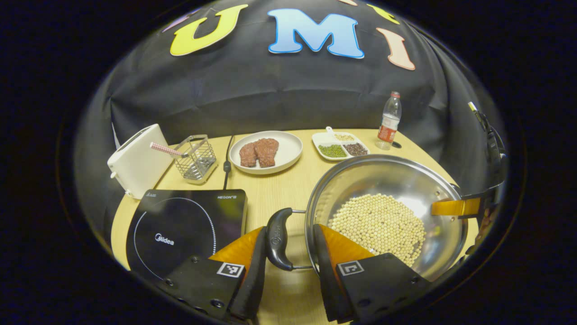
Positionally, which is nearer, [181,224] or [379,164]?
[181,224]

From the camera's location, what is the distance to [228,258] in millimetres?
78

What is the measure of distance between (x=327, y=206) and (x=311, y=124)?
424mm

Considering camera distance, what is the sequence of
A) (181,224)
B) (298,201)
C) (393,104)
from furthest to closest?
(393,104) > (298,201) > (181,224)

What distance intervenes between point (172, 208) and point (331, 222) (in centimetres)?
28.3

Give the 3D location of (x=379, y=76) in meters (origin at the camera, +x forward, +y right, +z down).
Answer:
(0.393, 0.371, -0.400)

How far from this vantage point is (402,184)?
0.709 feet

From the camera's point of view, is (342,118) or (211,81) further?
(342,118)

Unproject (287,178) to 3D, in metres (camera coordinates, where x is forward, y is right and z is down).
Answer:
(0.339, -0.002, 0.039)

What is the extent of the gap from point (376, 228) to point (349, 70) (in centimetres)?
55.8

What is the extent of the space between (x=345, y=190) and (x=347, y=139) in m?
0.282

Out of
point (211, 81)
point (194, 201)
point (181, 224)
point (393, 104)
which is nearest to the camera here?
point (181, 224)

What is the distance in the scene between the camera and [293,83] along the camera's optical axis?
17.17 inches

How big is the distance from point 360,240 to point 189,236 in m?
0.261

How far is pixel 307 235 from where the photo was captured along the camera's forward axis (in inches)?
4.94

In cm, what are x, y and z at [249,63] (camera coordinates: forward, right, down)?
(37.2, -13.6, -39.5)

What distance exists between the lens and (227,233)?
171mm

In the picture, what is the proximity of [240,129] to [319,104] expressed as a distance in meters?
0.325

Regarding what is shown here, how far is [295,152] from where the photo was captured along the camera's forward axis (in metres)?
0.403

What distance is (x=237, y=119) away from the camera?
0.503 metres

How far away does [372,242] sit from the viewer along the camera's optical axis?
0.159 m

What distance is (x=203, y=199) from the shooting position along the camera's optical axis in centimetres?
21.9

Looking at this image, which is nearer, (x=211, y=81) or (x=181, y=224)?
(x=181, y=224)
